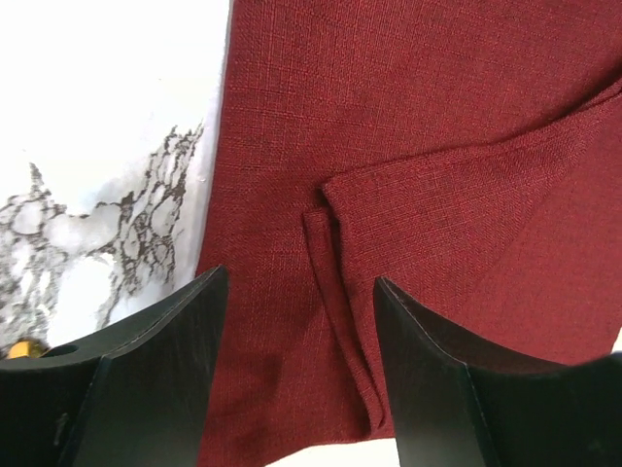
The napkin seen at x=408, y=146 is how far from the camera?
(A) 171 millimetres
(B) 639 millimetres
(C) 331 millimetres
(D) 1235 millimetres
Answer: A
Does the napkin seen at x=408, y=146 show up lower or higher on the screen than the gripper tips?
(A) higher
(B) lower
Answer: A
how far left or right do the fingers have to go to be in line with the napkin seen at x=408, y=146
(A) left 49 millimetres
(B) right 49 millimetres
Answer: B
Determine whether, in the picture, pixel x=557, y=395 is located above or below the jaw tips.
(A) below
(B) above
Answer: A
